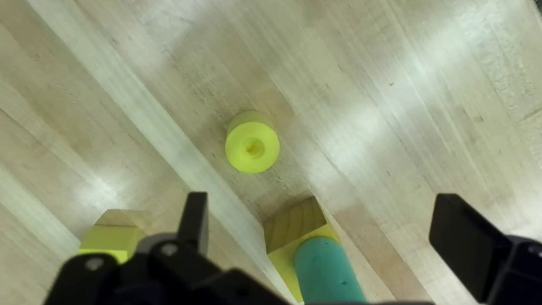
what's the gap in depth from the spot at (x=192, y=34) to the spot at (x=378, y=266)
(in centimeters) 7.0cm
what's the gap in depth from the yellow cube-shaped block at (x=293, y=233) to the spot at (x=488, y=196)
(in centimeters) 4.8cm
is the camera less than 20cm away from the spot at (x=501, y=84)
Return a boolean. false
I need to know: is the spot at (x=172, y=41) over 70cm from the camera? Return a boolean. false
